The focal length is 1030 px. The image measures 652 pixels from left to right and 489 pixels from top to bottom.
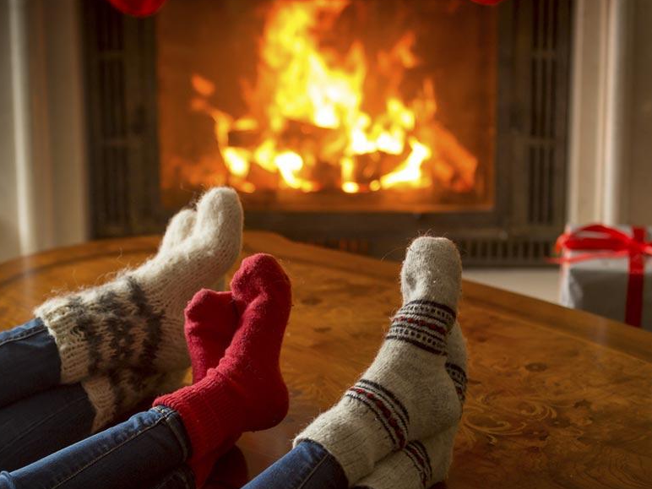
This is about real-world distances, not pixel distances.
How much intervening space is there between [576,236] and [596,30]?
0.87m

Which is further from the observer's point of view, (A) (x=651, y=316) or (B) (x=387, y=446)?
(A) (x=651, y=316)

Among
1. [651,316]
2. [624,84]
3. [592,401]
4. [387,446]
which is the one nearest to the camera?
[387,446]

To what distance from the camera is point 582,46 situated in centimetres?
259

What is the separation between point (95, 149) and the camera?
8.89ft

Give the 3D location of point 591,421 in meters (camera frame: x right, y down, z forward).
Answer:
(0.30, 0.20, 1.18)

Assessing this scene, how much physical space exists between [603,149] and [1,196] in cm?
154

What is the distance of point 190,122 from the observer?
2.74 m

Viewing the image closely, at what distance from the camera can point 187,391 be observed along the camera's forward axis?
1.09 m

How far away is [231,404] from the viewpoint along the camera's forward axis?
109cm

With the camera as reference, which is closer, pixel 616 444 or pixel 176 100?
pixel 616 444

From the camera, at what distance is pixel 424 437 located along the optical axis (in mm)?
1060

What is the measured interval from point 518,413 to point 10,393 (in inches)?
22.9

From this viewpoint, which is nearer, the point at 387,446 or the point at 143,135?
the point at 387,446

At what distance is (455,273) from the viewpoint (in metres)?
1.17

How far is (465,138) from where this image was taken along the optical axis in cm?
271

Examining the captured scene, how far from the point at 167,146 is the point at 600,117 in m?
1.11

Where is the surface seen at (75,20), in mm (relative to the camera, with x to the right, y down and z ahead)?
(-641, -573, 2626)

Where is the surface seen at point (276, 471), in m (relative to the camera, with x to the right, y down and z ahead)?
(-0.05, 0.21, 0.97)

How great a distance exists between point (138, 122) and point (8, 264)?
96 cm

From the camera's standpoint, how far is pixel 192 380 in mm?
1295

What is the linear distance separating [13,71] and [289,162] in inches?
29.5

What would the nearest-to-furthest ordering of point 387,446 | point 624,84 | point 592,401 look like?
point 387,446 → point 592,401 → point 624,84
